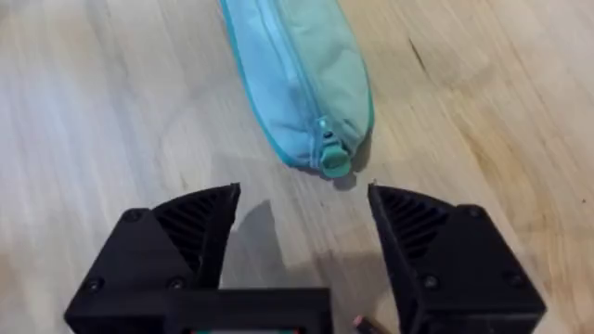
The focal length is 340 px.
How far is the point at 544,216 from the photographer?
0.23 meters

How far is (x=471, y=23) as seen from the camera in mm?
269

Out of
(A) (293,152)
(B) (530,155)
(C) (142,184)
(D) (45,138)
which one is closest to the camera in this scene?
(A) (293,152)

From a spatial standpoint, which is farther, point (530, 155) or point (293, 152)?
point (530, 155)

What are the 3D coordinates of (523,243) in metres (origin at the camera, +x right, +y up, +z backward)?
(0.154, -0.056, -0.233)

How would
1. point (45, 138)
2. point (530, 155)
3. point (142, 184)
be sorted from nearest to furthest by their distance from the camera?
point (530, 155)
point (142, 184)
point (45, 138)

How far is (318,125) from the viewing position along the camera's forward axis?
0.19 m

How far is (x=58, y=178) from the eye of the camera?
0.953ft

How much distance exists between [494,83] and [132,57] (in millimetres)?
304

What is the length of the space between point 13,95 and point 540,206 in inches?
17.71

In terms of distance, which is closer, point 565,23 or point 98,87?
point 565,23

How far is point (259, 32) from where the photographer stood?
192 millimetres

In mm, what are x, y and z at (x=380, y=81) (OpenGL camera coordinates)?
(64, 64, -269)

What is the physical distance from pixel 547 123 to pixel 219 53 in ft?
0.86

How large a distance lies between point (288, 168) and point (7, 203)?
0.25 meters

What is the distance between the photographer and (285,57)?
0.18 meters

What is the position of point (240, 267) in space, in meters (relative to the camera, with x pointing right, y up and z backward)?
(-0.045, -0.080, -0.255)

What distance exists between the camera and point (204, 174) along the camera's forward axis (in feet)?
0.90

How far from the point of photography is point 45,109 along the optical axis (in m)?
0.31

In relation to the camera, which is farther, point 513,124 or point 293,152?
point 513,124

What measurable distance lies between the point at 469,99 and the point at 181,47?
243 mm

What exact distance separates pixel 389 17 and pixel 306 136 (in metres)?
0.15

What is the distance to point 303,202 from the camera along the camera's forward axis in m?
0.26
